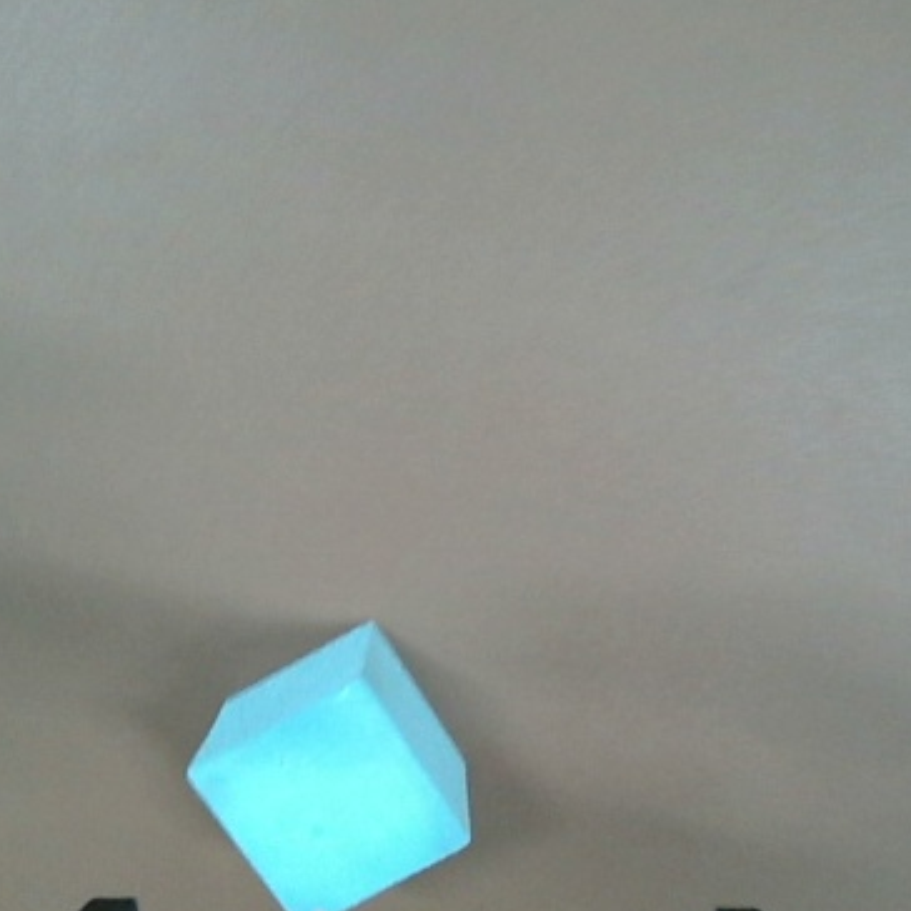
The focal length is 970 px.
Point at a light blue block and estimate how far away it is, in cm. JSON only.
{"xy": [329, 772], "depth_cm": 27.6}
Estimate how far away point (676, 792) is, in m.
0.346
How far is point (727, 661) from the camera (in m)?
0.335
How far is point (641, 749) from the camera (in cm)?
34.1
